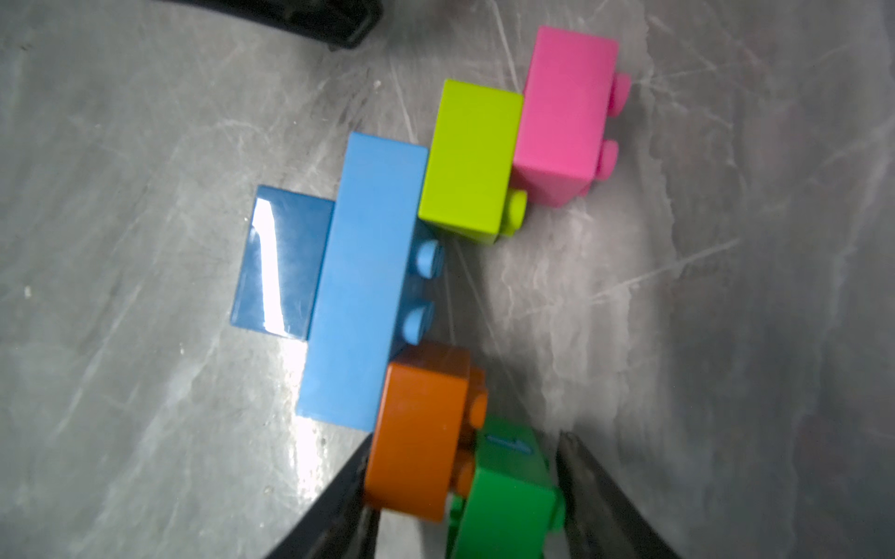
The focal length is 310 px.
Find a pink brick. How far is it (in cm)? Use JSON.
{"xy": [576, 90], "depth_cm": 7.3}
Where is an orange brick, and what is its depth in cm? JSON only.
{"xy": [433, 404], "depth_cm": 6.9}
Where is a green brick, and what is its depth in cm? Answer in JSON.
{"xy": [470, 202], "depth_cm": 7.3}
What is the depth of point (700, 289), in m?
0.103
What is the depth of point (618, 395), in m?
0.102
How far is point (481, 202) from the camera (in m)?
0.073
